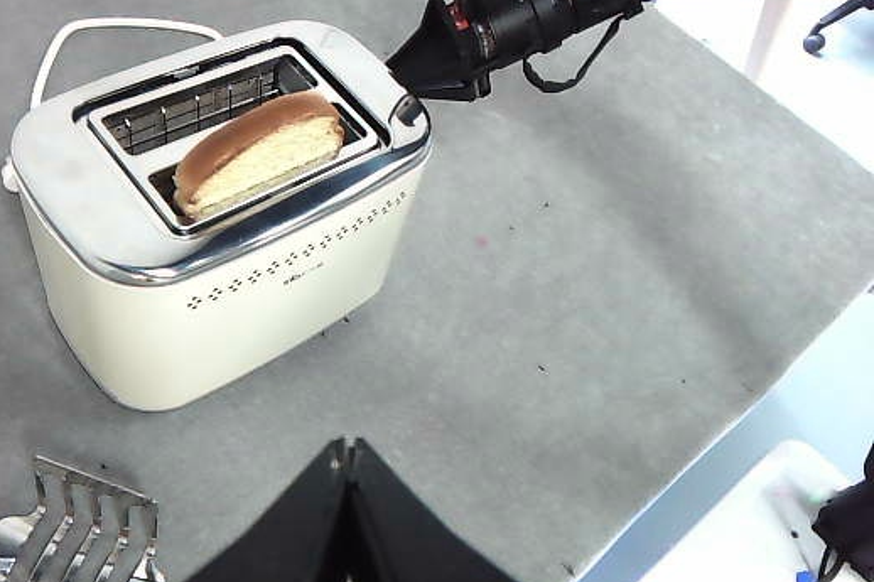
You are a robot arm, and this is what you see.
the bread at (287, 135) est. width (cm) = 4.4
